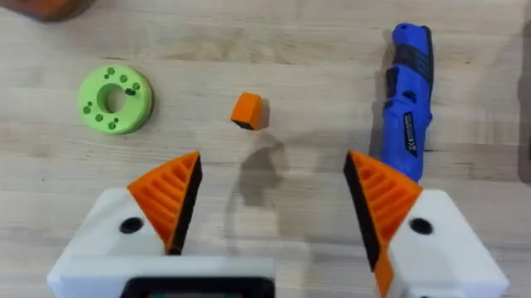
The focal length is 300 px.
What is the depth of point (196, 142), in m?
0.393
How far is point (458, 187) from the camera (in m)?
0.378
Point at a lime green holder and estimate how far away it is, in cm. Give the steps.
Pixel: (114, 75)
Opposite edges: (77, 99), (152, 99)
Span in the image = 152 - 77 = 75 px
Physical span ≈ 9.3 cm
Depth = focal length × physical span / span in the image = 300 × 9.3 / 75 = 37.2 cm
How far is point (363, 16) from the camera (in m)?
0.393
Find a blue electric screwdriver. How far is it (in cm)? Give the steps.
Pixel: (410, 73)
Opposite edges: (388, 100), (430, 103)
Span in the image = √((430 - 388)² + (103 - 100)²) = 42 px
Physical span ≈ 4.7 cm
Depth = focal length × physical span / span in the image = 300 × 4.7 / 42 = 33.6 cm
